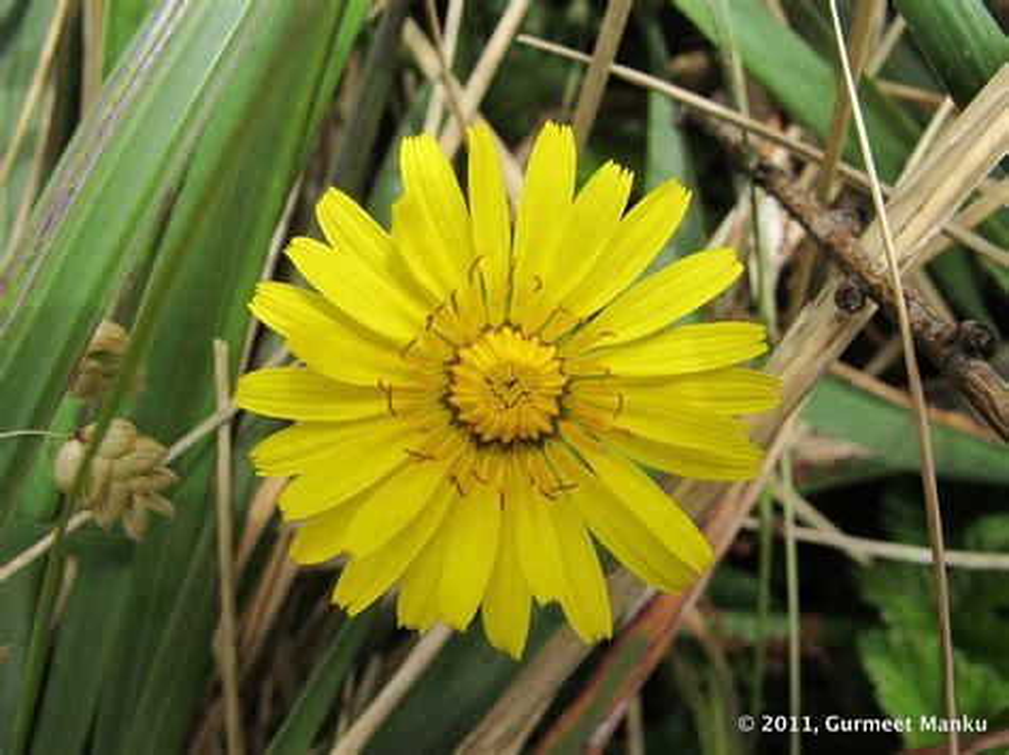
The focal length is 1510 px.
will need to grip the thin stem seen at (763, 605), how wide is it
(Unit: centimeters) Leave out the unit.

0.1

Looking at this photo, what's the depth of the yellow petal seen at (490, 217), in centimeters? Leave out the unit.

9.0

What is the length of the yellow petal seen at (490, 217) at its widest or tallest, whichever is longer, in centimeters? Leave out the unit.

1.2

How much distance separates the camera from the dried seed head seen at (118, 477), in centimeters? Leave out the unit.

8.8

